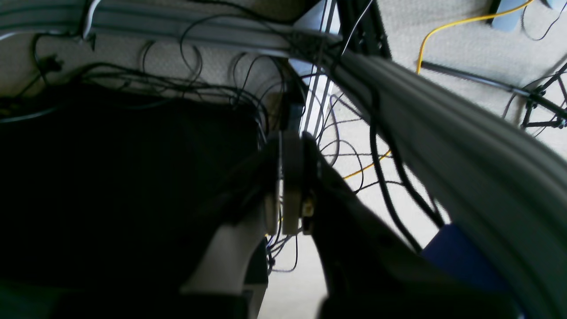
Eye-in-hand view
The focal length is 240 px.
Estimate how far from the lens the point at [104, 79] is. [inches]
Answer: Close to 22.3 in.
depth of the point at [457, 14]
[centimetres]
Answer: It's about 60.0 cm away.
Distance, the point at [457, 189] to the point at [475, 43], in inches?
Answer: About 27.1 in apart.
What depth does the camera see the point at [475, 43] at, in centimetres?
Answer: Depth: 64.1 cm.
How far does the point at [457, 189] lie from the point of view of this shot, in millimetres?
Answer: That's 177 mm.
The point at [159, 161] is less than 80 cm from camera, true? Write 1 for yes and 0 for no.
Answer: 1
